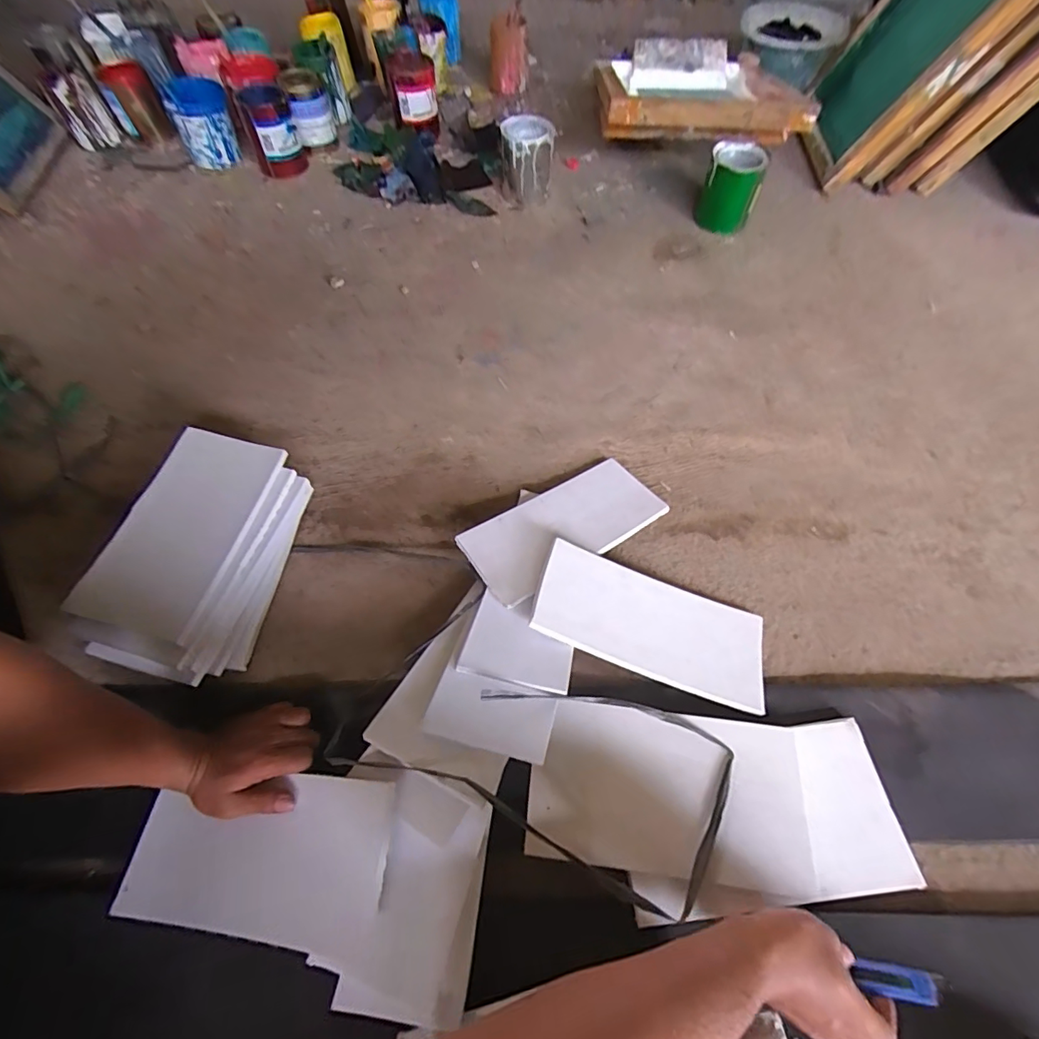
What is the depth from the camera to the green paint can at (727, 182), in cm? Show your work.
Edges: (745, 141), (717, 234)
Physical size across the line of sight ≈ 19.6 cm
Size in the image = sqrt((745 - 717)^2 + (234 - 141)^2) = 97 px
Focal length ≈ 490 px
Distance = focal length * physical size / size in the image = 490 * 19.6 / 97 = 99.0 cm
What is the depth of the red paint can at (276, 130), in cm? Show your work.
Edges: (258, 84), (289, 177)
Physical size across the line of sight ≈ 20.8 cm
Size in the image = sqrt((289 - 258)^2 + (177 - 84)^2) = 98 px
Distance = focal length * physical size / size in the image = 490 * 20.8 / 98 = 104.0 cm
